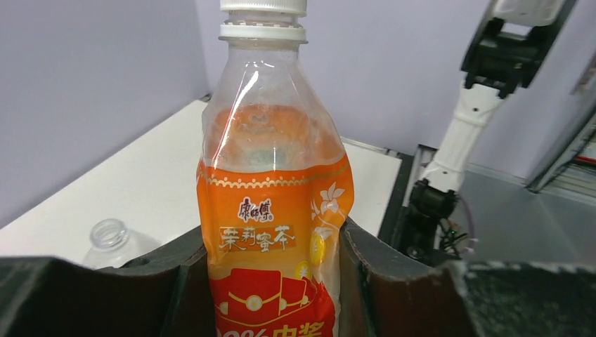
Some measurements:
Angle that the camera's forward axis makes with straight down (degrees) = 49
